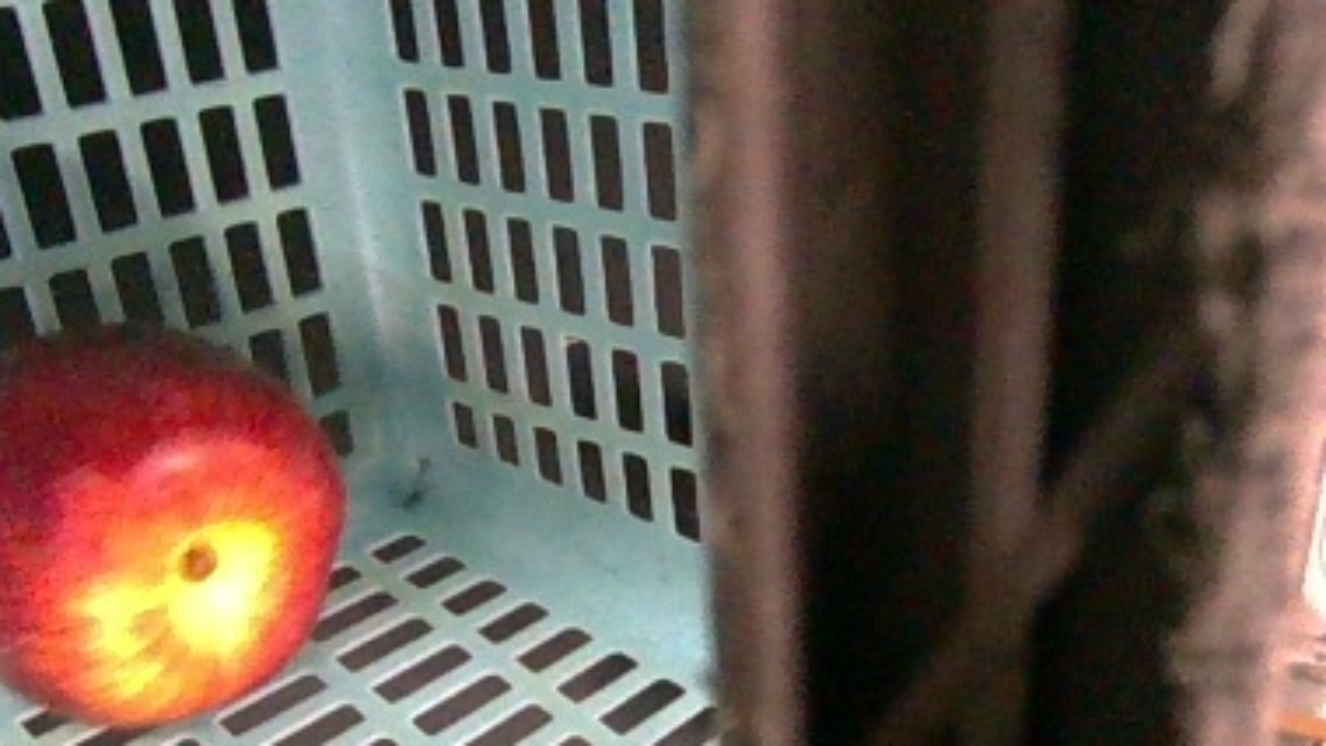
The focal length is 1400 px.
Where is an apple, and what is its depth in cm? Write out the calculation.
Pixel: (124, 506)
Opposite edges: (47, 701), (192, 340)
Span in pixels = √((192 - 47)² + (701 - 340)²) = 389 px
Actual span ≈ 7.2 cm
Distance = focal length × actual span / span in pixels = 1400 × 7.2 / 389 = 25.9 cm
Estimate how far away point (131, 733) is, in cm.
29.4
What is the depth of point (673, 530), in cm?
31.8
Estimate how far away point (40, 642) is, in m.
0.241
